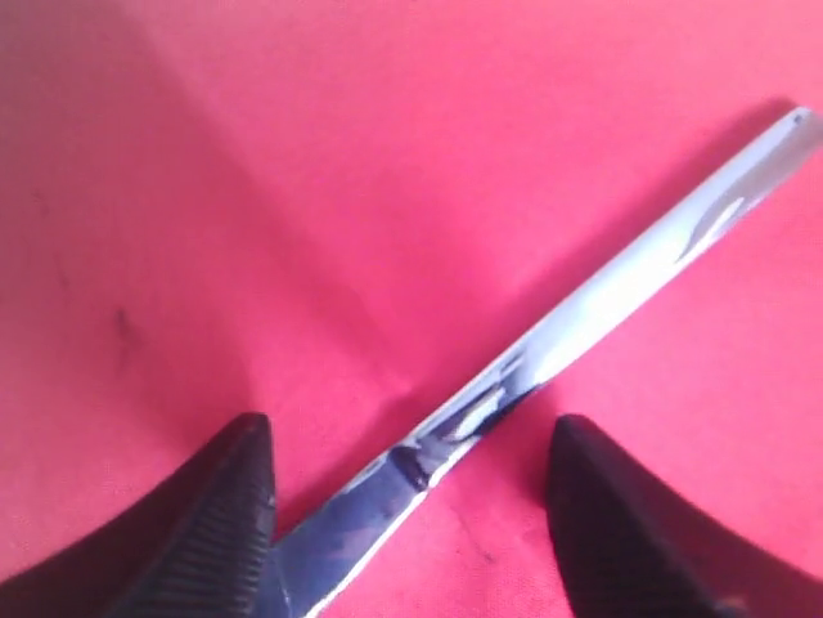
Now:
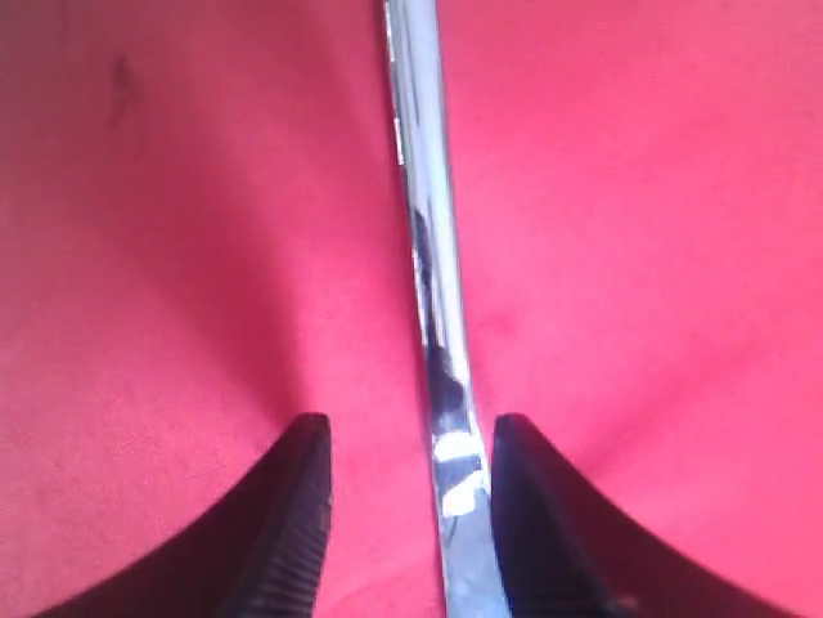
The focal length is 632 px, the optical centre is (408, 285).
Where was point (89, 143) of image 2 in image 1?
[100, 393]
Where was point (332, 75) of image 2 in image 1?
[321, 277]
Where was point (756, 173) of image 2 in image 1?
[799, 279]
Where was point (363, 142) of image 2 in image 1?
[362, 335]
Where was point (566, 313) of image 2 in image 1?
hidden
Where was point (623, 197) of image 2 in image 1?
[652, 336]
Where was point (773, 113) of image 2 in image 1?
[799, 213]
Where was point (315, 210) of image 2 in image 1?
[326, 414]
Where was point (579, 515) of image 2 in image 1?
on the gripper
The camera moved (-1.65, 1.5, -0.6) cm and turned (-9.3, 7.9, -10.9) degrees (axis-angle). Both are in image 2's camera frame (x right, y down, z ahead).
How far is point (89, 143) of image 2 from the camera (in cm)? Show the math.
In image 1: (100, 393)
Lens distortion: small
With the camera's turn undone = (100, 393) rotated by (9.3, -7.9, 10.9) degrees = (-20, 221)
Parallax in x = -20 - 89 = -109 px
Pixels from centre = -20 - 408 = -428 px
Depth = (focal length × move right - pixels from centre × move ahead) / parallax = (632 × (-1.65) - (-428) × (-0.6)) / (-109) = (-1042.8 - 256.8) / (-109) = -1299.6 / (-109) = 11.9 cm
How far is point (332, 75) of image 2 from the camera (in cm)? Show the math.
In image 1: (321, 277)
Lens distortion: small
With the camera's turn undone = (321, 277) rotated by (9.3, -7.9, 10.9) degrees = (241, 146)
Parallax in x = 241 - 332 = -91 px
Pixels from centre = 241 - 408 = -167 px
Depth = (focal length × move right - pixels from centre × move ahead) / parallax = (632 × (-1.65) - (-167) × (-0.6)) / (-91) = (-1042.8 - 100.2) / (-91) = -1143 / (-91) = 12.6 cm
